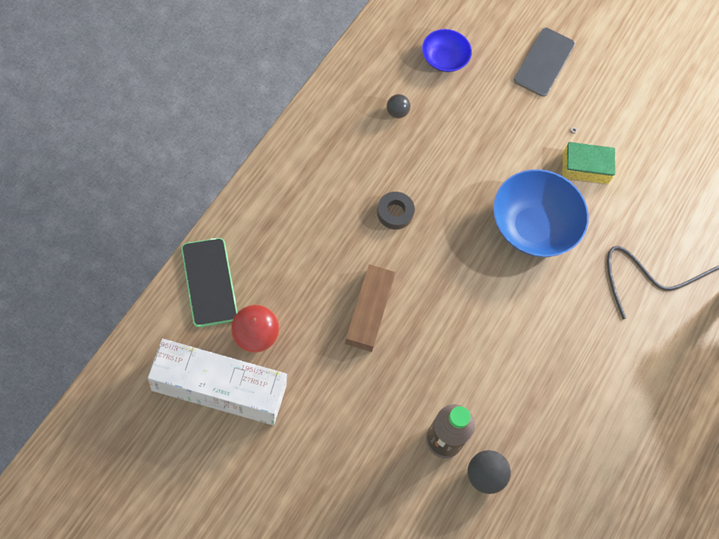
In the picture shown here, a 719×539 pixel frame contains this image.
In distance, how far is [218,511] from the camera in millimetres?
1578

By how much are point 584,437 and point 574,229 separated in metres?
0.36

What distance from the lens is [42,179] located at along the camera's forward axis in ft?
8.93

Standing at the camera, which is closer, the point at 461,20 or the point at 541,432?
the point at 541,432

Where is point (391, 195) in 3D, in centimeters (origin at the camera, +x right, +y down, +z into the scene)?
(5.5, -12.8, 179.3)

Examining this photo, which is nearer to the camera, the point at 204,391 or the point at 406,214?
the point at 204,391

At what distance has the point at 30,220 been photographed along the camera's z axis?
2.67m

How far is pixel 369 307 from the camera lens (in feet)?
5.58

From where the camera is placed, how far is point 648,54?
1.98m

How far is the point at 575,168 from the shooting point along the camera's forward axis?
1825 millimetres

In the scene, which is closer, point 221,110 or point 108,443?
point 108,443

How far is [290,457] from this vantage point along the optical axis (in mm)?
1620

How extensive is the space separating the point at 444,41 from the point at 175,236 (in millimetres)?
1040

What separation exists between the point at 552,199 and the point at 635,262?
0.588 feet

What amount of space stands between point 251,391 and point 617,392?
23.73 inches

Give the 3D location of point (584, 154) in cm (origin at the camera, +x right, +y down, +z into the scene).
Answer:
(39.9, -20.5, 183.8)

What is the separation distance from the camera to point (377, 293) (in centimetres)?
171.1
